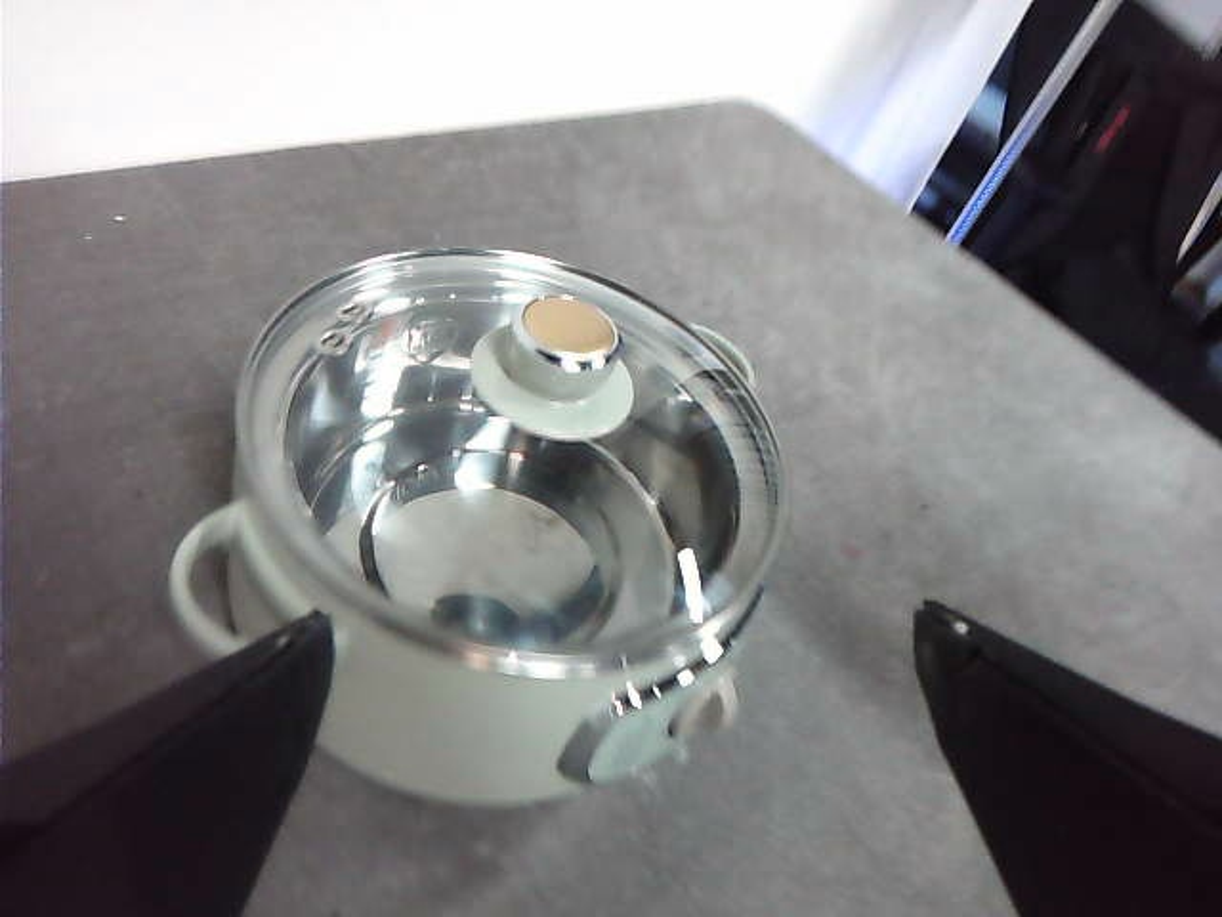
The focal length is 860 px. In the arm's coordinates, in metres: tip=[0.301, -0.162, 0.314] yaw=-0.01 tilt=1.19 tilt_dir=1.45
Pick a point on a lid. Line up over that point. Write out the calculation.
Lid: at (384, 402)
Spot straight below the gripper: below the image
Offset right in the image ≈ -0.073 m
Offset up in the image ≈ 0.253 m
Image right, in the arm's axes = (cos(yaw), sin(yaw)) = (cos(-0.01), sin(-0.01)) = (1.000, -0.010)
Image up, in the arm's axes = (-sin(yaw), cos(yaw)) = (0.010, 1.000)
Move = offset right × image right + offset up × image up = -0.073 × (1.000, -0.010) + 0.253 × (0.010, 1.000) = (-0.070, 0.254) m
Goal = tip + move = (0.301, -0.162) + (-0.070, 0.254) = (0.231, 0.092) m
Distance to move = √((-0.070)² + 0.254²) = 0.263 m
Lined up before moving (within 0.02 m)? 0.263 ≥ 0.02, so no
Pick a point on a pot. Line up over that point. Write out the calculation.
Pot: at (422, 717)
Spot straight below the gripper: below the image
Offset right in the image ≈ -0.026 m
Offset up in the image ≈ 0.096 m
Image right, in the arm's axes = (cos(yaw), sin(yaw)) = (cos(-0.01), sin(-0.01)) = (1.000, -0.010)
Image up, in the arm's axes = (-sin(yaw), cos(yaw)) = (0.010, 1.000)
Move = offset right × image right + offset up × image up = -0.026 × (1.000, -0.010) + 0.096 × (0.010, 1.000) = (-0.025, 0.096) m
Goal = tip + move = (0.301, -0.162) + (-0.025, 0.096) = (0.276, -0.066) m
Distance to move = √((-0.025)² + 0.096²) = 0.099 m
Lined up before moving (within 0.02 m)? 0.099 ≥ 0.02, so no
